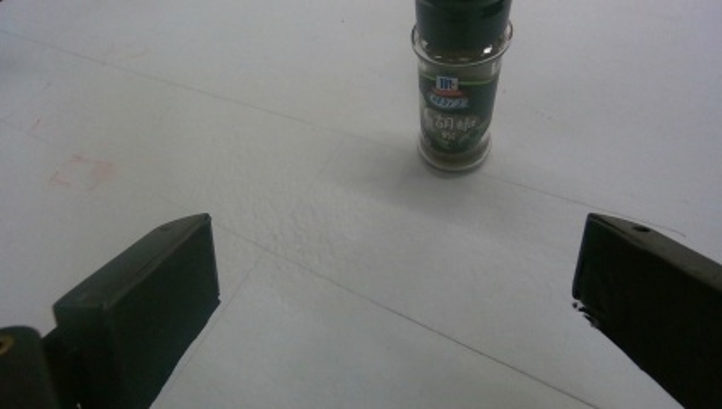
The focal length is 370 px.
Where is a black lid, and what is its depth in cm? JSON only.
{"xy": [460, 24], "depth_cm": 14.1}
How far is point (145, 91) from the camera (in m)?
0.312
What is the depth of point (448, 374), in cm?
16.0
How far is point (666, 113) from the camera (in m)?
0.216
